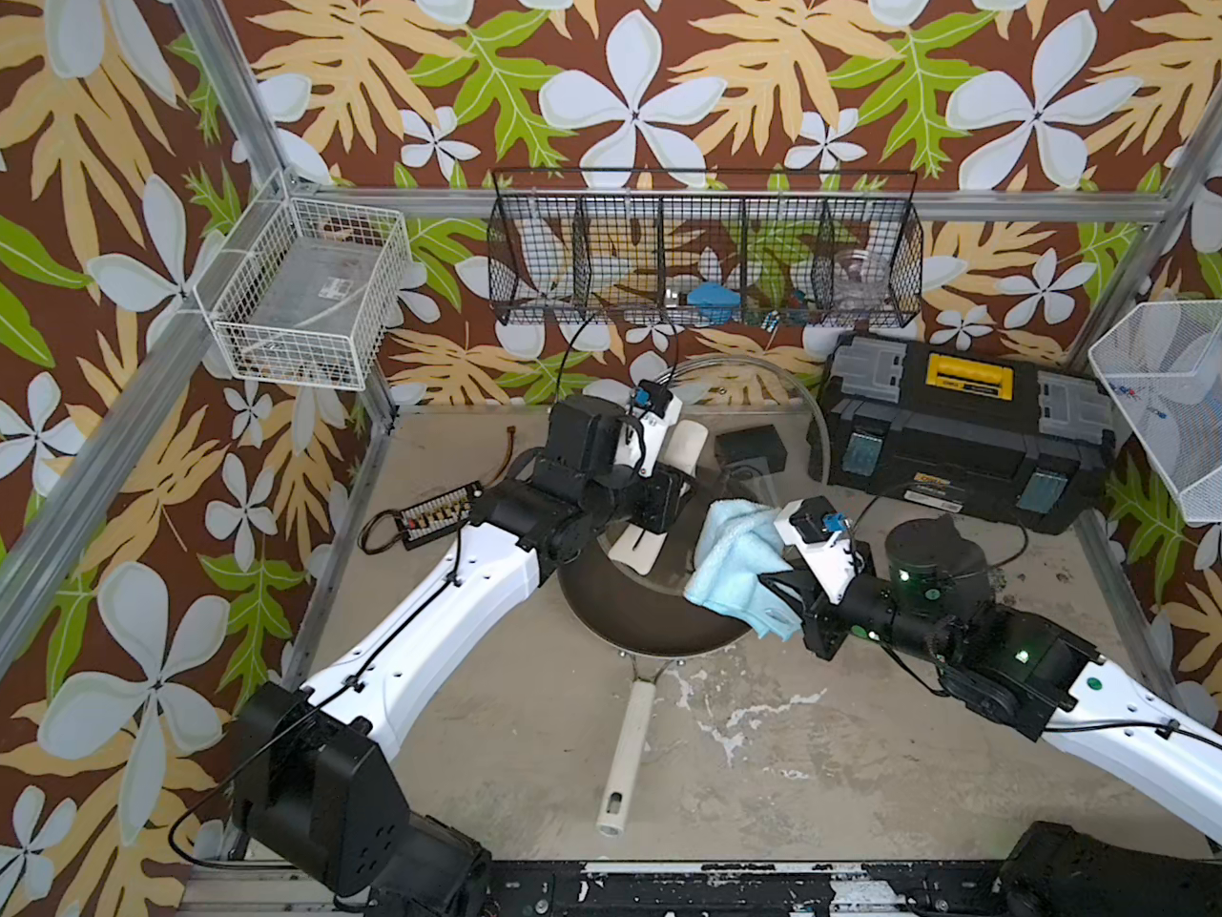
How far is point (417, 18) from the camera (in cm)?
79.2
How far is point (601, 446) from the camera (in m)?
0.62
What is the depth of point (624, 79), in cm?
84.7
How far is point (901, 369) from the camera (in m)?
1.04
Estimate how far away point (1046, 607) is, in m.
0.99
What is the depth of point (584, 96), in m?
0.86
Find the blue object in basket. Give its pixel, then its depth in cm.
(716, 302), 96.6 cm
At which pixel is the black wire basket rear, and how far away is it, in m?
(750, 248), 0.996 m
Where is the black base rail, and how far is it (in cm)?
(854, 902), 76.5 cm
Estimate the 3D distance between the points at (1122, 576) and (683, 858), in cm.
78.9
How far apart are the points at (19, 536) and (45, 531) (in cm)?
1.7
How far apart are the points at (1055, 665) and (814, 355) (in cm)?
74.6
